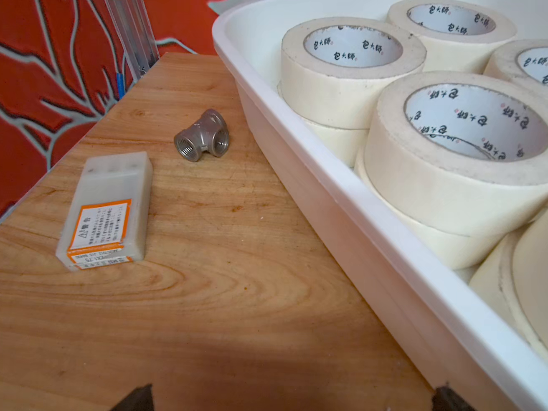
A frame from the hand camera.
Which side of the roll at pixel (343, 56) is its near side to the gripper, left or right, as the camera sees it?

Left

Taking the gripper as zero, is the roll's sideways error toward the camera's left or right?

Right

